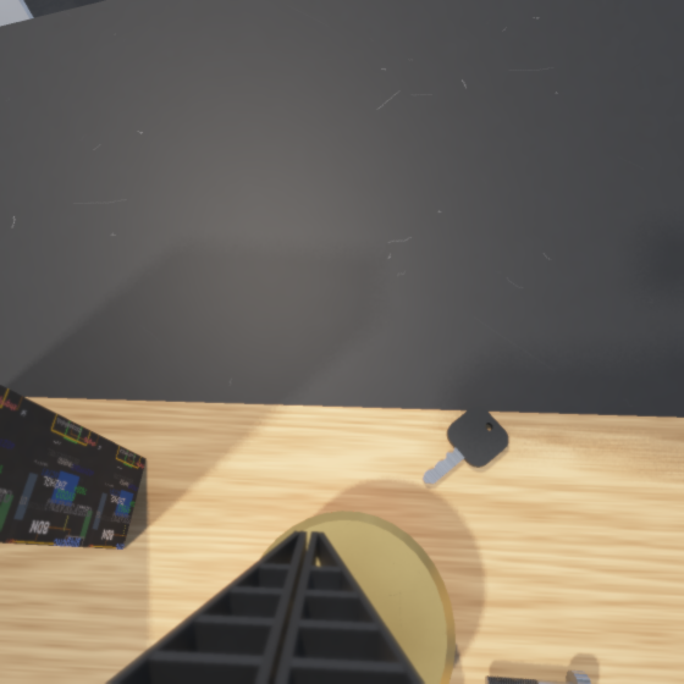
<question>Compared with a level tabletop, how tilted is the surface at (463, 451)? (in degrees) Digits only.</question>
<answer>4</answer>
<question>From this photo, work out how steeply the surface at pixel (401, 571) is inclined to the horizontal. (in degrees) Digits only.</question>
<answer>0</answer>
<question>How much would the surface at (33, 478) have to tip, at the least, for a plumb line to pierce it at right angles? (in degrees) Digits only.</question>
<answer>90</answer>
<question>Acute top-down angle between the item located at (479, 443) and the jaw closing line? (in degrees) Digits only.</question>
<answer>40</answer>
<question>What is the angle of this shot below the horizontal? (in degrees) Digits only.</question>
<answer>65</answer>
